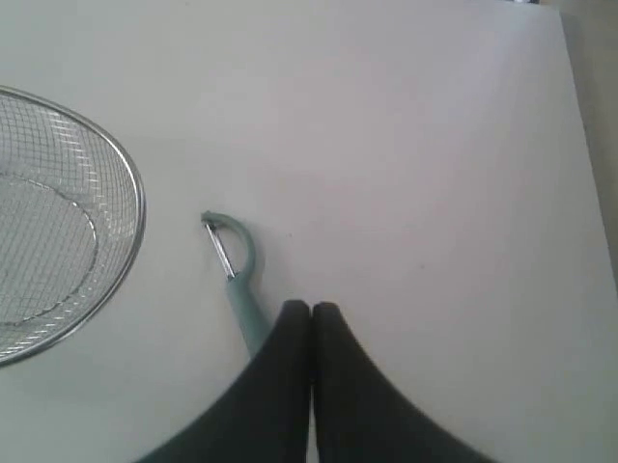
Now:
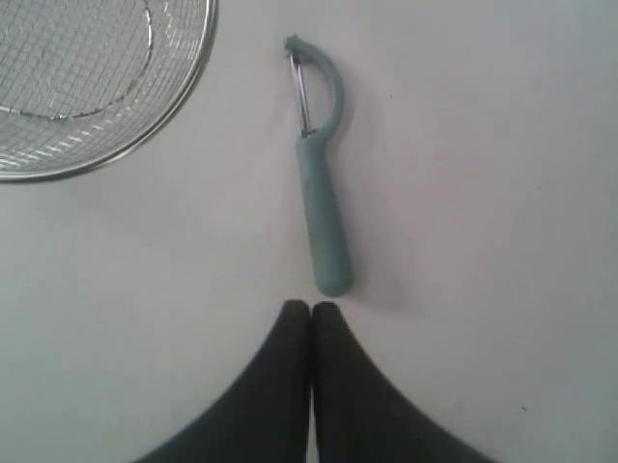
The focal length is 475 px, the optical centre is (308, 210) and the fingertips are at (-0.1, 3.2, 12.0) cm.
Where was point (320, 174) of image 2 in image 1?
[249, 304]
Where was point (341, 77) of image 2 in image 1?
[249, 231]
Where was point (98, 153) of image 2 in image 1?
[56, 333]
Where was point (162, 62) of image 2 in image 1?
[107, 254]
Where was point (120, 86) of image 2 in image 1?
[74, 281]
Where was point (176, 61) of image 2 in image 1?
[118, 249]
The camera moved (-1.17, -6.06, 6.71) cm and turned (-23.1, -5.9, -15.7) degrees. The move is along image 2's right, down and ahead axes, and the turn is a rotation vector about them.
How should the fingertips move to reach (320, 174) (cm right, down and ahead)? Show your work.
Match in image 1: (249, 304)
Lens distortion: small
With the camera's turn undone = (249, 304) rotated by (23.1, 5.9, 15.7) degrees = (301, 99)
Disparity in y = 99 − 174 = -75 px
Pixels from centre = 99 − 210 = -111 px
Depth = (focal length × move down − pixels from centre × move ahead) / disparity = (475 × (-6.06) − (-111) × 6.71) / (-75) = (-2878.5 − (-744.81)) / (-75) = -2133.69 / (-75) = 28.4 cm
Right of the camera = (x − centre x) × depth / focal length = (320 − 308) × 28.4 / 475 = 0.7 cm
Down from the camera = (y − centre y) × depth / focal length = (174 − 210) × 28.4 / 475 = -2.2 cm
Offset = (right, down, depth) − fingertips = (0.7, -2.2, 28.4) − (-0.1, 3.2, 12.0) = (0.8, -5.4, 16.4) cm
Would the fingertips close on that exact spot? no
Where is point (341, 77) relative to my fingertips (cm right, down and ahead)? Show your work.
Match in image 1: (249, 231)
Lens distortion: small
With the camera's turn undone = (249, 231) rotated by (23.1, 5.9, 15.7) degrees = (320, 23)
Disparity in y = 23 − 77 = -54 px
Pixels from centre = 23 − 210 = -187 px
Depth = (focal length × move down − pixels from centre × move ahead) / disparity = (475 × (-6.06) − (-187) × 6.71) / (-54) = (-2878.5 − (-1254.77)) / (-54) = -1623.73 / (-54) = 30.1 cm
Right of the camera = (x − centre x) × depth / focal length = (341 − 308) × 30.1 / 475 = 2.1 cm
Down from the camera = (y − centre y) × depth / focal length = (77 − 210) × 30.1 / 475 = -8.4 cm
Offset = (right, down, depth) − fingertips = (2.1, -8.4, 30.1) − (-0.1, 3.2, 12.0) = (2.2, -11.6, 18.1) cm
Would the fingertips close on that exact spot? no
